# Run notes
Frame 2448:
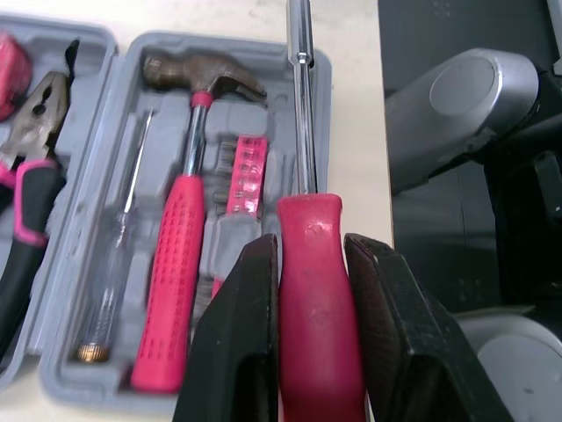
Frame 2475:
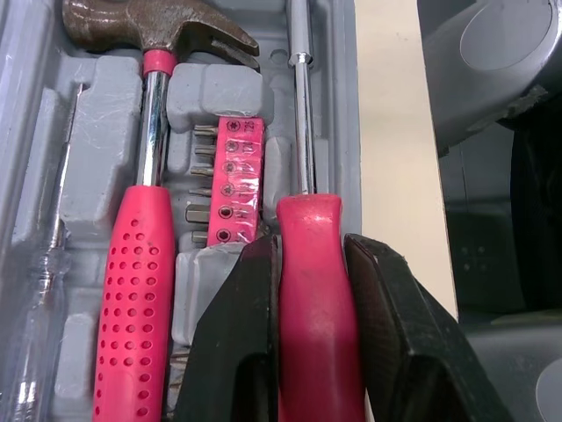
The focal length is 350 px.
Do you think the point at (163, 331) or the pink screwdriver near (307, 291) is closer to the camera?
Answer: the pink screwdriver near (307, 291)
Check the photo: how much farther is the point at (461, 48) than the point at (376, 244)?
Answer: 0.167 m
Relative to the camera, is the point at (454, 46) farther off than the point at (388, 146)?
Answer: yes
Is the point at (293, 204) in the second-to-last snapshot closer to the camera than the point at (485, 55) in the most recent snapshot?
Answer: yes
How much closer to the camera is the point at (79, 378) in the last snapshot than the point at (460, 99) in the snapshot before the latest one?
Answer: 0.194 m
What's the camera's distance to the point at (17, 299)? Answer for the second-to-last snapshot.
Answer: 0.153 m
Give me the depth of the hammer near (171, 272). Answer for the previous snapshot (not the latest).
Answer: 0.162 m
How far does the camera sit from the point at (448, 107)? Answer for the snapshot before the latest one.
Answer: 0.304 m
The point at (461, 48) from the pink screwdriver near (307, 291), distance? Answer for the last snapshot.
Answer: 0.253 m
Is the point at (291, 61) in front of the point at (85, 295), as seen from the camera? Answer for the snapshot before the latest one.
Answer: yes
